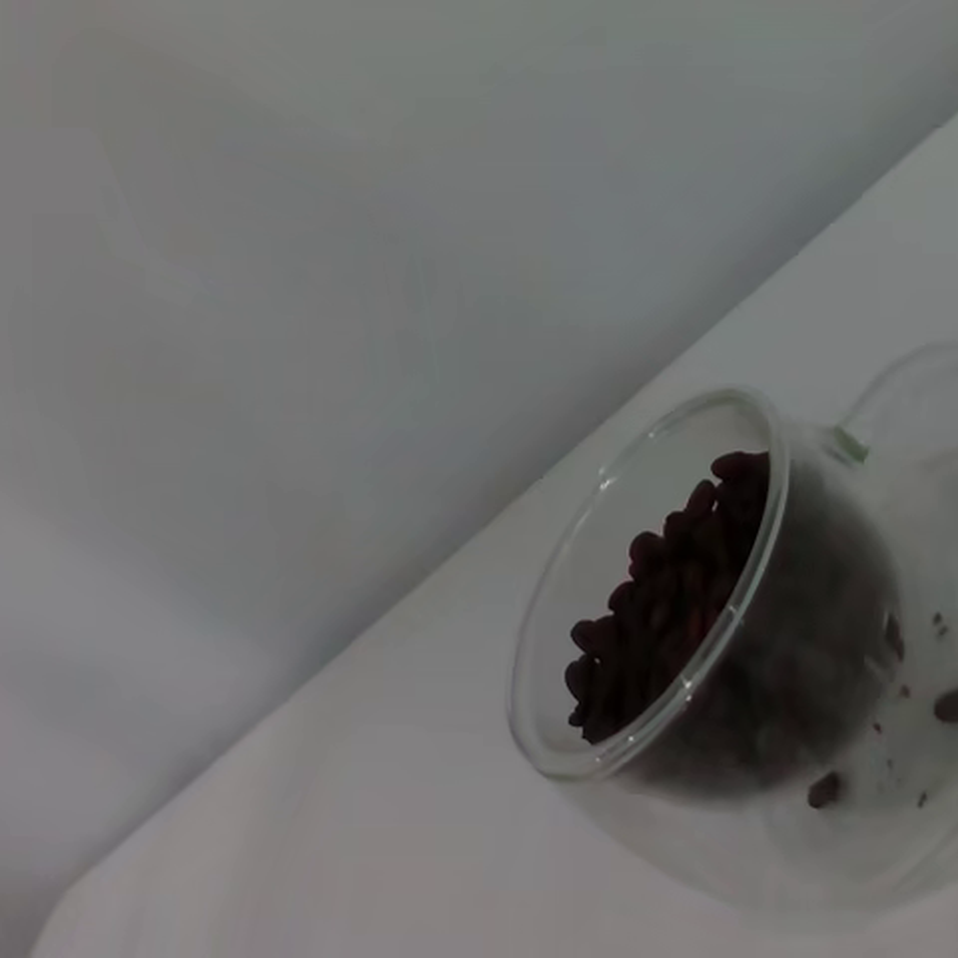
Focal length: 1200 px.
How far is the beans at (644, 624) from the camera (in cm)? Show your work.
True size ≈ 6.7 cm
Edges: (575, 724), (763, 452)
Size in pixels = √((763 − 575)² + (724 − 452)²) = 331 px
Depth = focal length × true size / size in pixels = 1200 × 6.7 / 331 = 24.3 cm
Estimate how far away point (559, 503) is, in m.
0.47
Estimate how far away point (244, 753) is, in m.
0.65
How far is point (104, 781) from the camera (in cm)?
71.9
